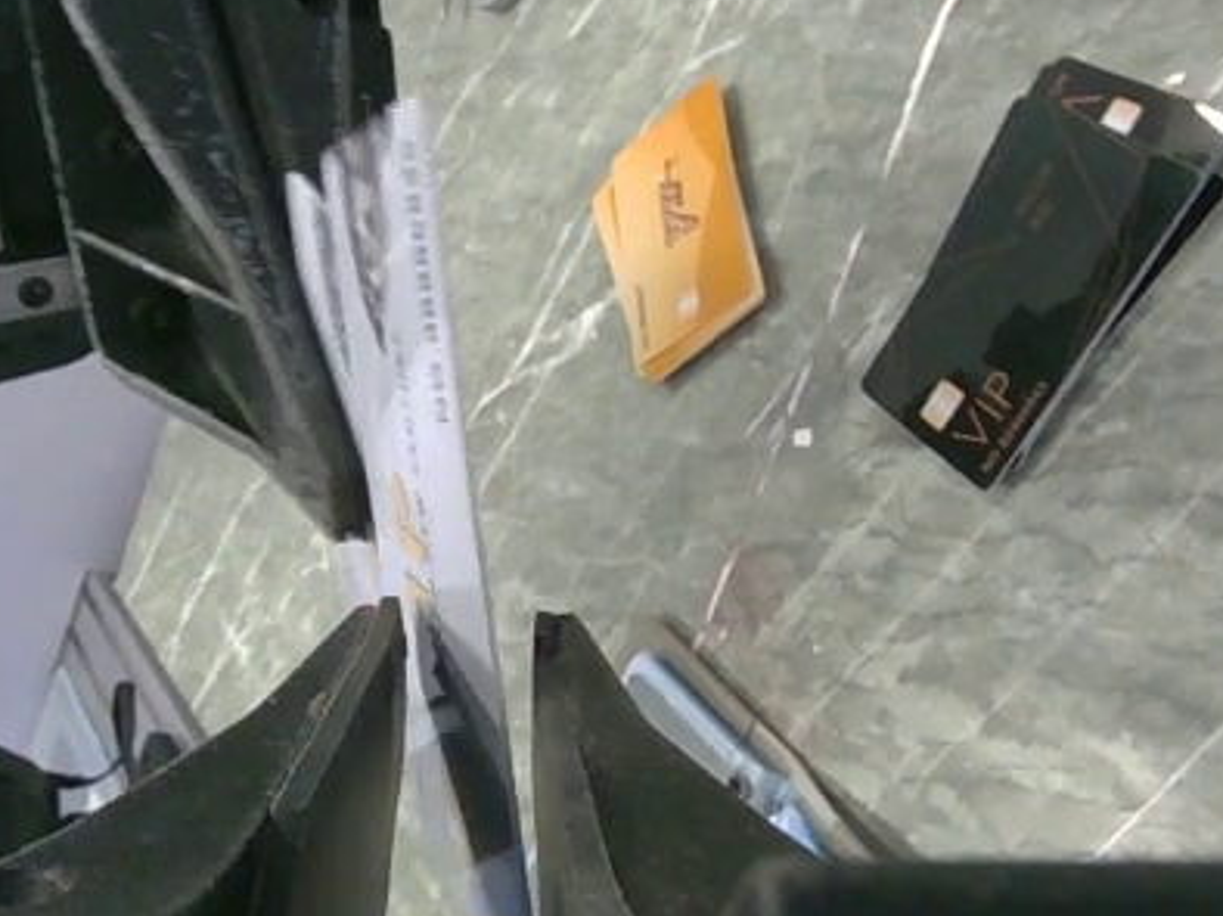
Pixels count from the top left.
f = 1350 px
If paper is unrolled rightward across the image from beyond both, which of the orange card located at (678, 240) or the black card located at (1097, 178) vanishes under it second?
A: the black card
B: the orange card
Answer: A
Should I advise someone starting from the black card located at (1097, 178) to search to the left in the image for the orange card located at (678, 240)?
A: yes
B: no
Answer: A
